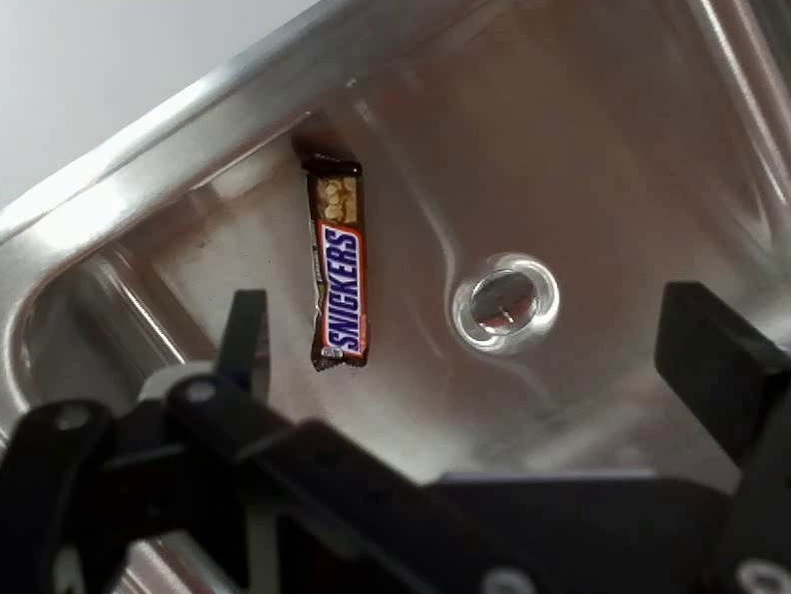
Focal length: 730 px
(1) which way does the drain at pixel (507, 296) move in the image to get to the brown packet, up or down?
Solution: up
(2) Is the drain broader than 9.2 cm? Return a boolean.
Solution: false
(3) which direction does the drain need to be dragged to reach the brown packet, right or left?
Solution: left
